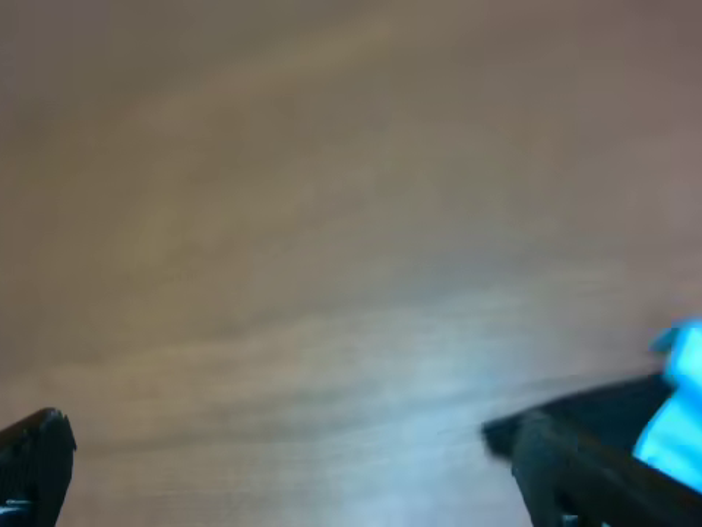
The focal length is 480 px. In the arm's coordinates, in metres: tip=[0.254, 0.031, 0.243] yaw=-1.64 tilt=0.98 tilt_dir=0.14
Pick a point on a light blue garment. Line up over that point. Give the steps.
Light blue garment: pixel (701, 441)
Spot straight below the gripper: (411, 500)
Gap right in the image ≈ 0.164 m
Gap up in the image ≈ 0.027 m
Image right, in the arm's axes = (cos(yaw), sin(yaw)) = (cos(-1.64), sin(-1.64)) = (-0.069, -0.998)
Image up, in the arm's axes = (-sin(yaw), cos(yaw)) = (0.998, -0.069)
Move = gap right × image right + gap up × image up = 0.164 × (-0.069, -0.998) + 0.027 × (0.998, -0.069) = (0.016, -0.166) m
Goal = tip + move = (0.254, 0.031) + (0.016, -0.166) = (0.270, -0.135) m
Length of the move = √(0.016² + (-0.166)²) = 0.167 m
Lined up before the move (within 0.02 m)? 0.167 ≥ 0.02, so no
